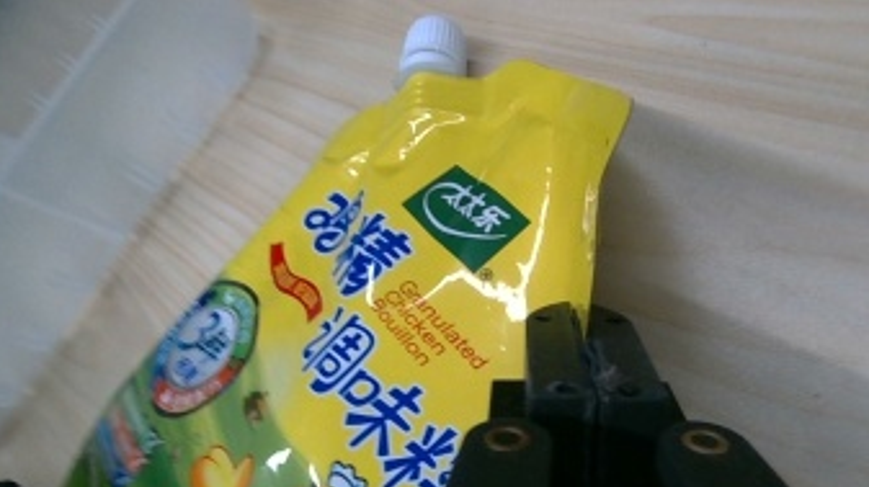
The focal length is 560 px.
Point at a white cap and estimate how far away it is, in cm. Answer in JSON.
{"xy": [431, 45], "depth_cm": 17.0}
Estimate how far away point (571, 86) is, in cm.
13.0
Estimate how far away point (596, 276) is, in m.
0.138
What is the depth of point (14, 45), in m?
0.271
